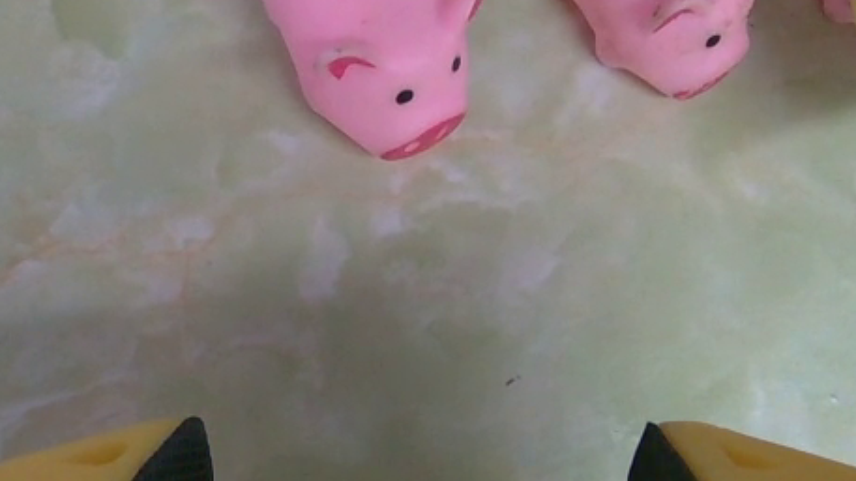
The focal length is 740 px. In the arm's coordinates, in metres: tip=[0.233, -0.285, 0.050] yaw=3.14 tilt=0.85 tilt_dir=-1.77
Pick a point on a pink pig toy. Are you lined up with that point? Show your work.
Pink pig toy: at (364, 12)
Spot straight below the gripper: (380, 413)
Error right in the picture ≈ -0.009 m
Error up in the picture ≈ 0.062 m
Picture right, in the arm's axes = (cos(yaw), sin(yaw)) = (cos(3.14), sin(3.14)) = (-1.000, 0.002)
Picture up, in the arm's axes = (-sin(yaw), cos(yaw)) = (-0.002, -1.000)
Move = error right × picture right + error up × picture up = -0.009 × (-1.000, 0.002) + 0.062 × (-0.002, -1.000) = (0.009, -0.062) m
Goal = tip + move = (0.233, -0.285) + (0.009, -0.062) = (0.242, -0.347) m
Distance to move = √(0.009² + (-0.062)²) = 0.063 m
Lined up (within 0.02 m)? 0.063 ≥ 0.02, so no
